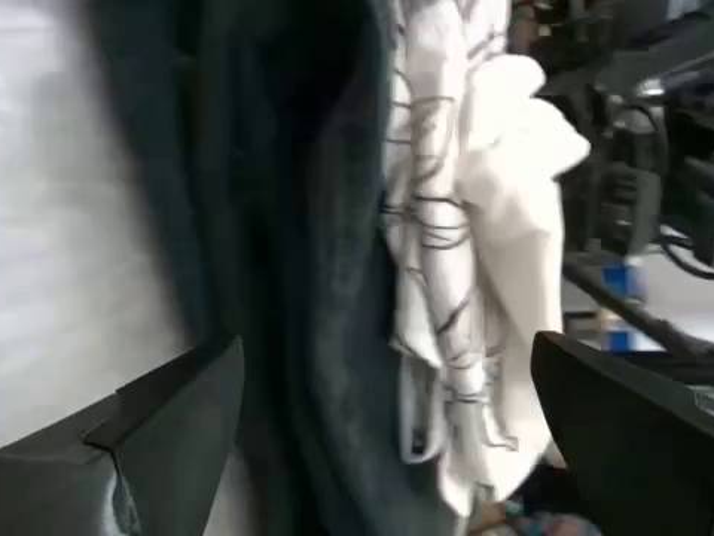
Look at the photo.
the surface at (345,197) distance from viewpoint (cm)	15
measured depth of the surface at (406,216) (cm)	18
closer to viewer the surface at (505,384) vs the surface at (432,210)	surface at (432,210)
